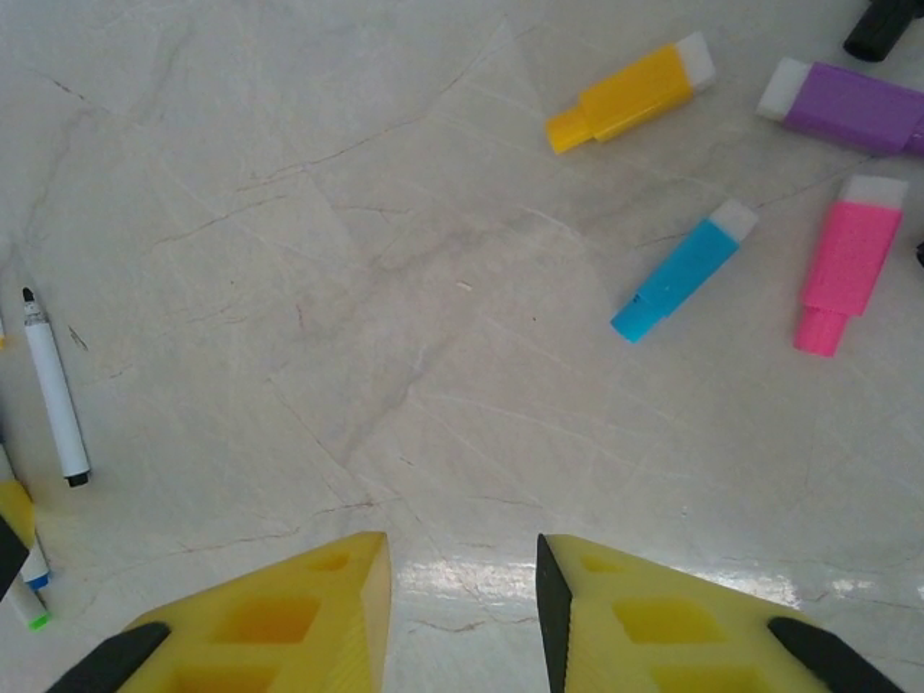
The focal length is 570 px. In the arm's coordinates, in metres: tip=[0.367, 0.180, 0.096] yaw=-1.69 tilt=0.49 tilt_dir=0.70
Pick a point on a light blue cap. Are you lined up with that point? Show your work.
Light blue cap: at (679, 275)
Going straight down, the gripper lands at: (562, 431)
Offset right in the image ≈ 0.031 m
Offset up in the image ≈ 0.046 m
Image right, in the arm's axes = (cos(yaw), sin(yaw)) = (cos(-1.69), sin(-1.69)) = (-0.119, -0.993)
Image up, in the arm's axes = (-sin(yaw), cos(yaw)) = (0.993, -0.119)
Move = offset right * image right + offset up * image up = 0.031 * (-0.119, -0.993) + 0.046 * (0.993, -0.119) = (0.042, -0.036) m
Goal = tip + move = (0.367, 0.180) + (0.042, -0.036) = (0.409, 0.144) m
Length of the move = sqrt(0.042^2 + (-0.036)^2) = 0.055 m
Lined up (within 0.02 m)? 0.055 >= 0.02, so no
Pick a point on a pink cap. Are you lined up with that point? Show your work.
Pink cap: at (842, 275)
Going straight down, the gripper lands at: (562, 431)
Offset right in the image ≈ 0.065 m
Offset up in the image ≈ 0.046 m
Image right, in the arm's axes = (cos(yaw), sin(yaw)) = (cos(-1.69), sin(-1.69)) = (-0.119, -0.993)
Image up, in the arm's axes = (-sin(yaw), cos(yaw)) = (0.993, -0.119)
Move = offset right * image right + offset up * image up = 0.065 * (-0.119, -0.993) + 0.046 * (0.993, -0.119) = (0.038, -0.070) m
Goal = tip + move = (0.367, 0.180) + (0.038, -0.070) = (0.405, 0.110) m
Length of the move = sqrt(0.038^2 + (-0.070)^2) = 0.080 m
Lined up (within 0.02 m)? 0.080 >= 0.02, so no
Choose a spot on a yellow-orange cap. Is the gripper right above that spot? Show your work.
Yellow-orange cap: at (628, 94)
Going straight down, the gripper lands at: (562, 431)
Offset right in the image ≈ 0.017 m
Offset up in the image ≈ 0.090 m
Image right, in the arm's axes = (cos(yaw), sin(yaw)) = (cos(-1.69), sin(-1.69)) = (-0.119, -0.993)
Image up, in the arm's axes = (-sin(yaw), cos(yaw)) = (0.993, -0.119)
Move = offset right * image right + offset up * image up = 0.017 * (-0.119, -0.993) + 0.090 * (0.993, -0.119) = (0.087, -0.028) m
Goal = tip + move = (0.367, 0.180) + (0.087, -0.028) = (0.454, 0.152) m
Length of the move = sqrt(0.087^2 + (-0.028)^2) = 0.091 m
Lined up (within 0.02 m)? 0.091 >= 0.02, so no
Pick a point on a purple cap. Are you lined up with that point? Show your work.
Purple cap: at (849, 109)
Going straight down, the gripper lands at: (562, 431)
Offset right in the image ≈ 0.064 m
Offset up in the image ≈ 0.081 m
Image right, in the arm's axes = (cos(yaw), sin(yaw)) = (cos(-1.69), sin(-1.69)) = (-0.119, -0.993)
Image up, in the arm's axes = (-sin(yaw), cos(yaw)) = (0.993, -0.119)
Move = offset right * image right + offset up * image up = 0.064 * (-0.119, -0.993) + 0.081 * (0.993, -0.119) = (0.073, -0.073) m
Goal = tip + move = (0.367, 0.180) + (0.073, -0.073) = (0.440, 0.107) m
Length of the move = sqrt(0.073^2 + (-0.073)^2) = 0.103 m
Lined up (within 0.02 m)? 0.103 >= 0.02, so no
